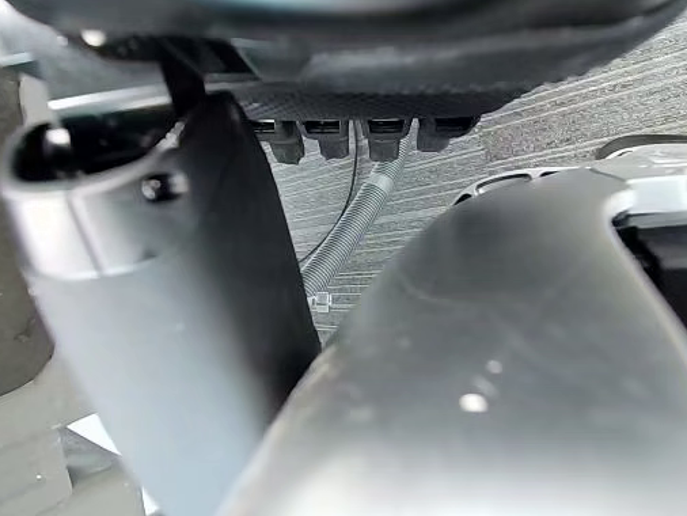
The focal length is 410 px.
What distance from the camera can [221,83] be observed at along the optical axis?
0.221 feet

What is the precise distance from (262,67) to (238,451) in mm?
56

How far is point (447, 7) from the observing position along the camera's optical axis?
0.142ft

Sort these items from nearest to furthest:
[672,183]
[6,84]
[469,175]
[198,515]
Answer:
[198,515]
[672,183]
[6,84]
[469,175]

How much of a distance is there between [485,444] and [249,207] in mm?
46

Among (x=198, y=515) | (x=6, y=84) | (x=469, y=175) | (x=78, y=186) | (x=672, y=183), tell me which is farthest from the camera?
(x=469, y=175)

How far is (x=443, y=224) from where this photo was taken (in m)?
0.097

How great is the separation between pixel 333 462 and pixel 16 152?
2.35 inches

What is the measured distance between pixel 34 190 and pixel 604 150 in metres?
0.605

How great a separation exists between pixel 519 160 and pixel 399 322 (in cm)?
58.7

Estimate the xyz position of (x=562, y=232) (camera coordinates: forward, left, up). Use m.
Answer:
(0.078, -0.042, 0.005)

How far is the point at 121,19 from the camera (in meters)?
0.045

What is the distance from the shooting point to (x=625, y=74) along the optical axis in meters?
0.481

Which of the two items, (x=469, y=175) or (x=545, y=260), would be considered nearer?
(x=545, y=260)

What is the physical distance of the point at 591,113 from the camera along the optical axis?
0.510 meters

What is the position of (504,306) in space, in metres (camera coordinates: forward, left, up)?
(0.065, -0.026, -0.008)

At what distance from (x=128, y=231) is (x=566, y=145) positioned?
1.983ft

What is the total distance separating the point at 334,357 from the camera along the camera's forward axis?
68 mm

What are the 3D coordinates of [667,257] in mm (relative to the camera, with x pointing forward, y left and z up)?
(83, -68, 0)

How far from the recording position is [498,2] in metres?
0.043

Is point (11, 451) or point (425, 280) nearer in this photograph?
point (425, 280)

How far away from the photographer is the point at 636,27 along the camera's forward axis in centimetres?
4.8

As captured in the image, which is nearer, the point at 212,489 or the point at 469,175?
the point at 212,489
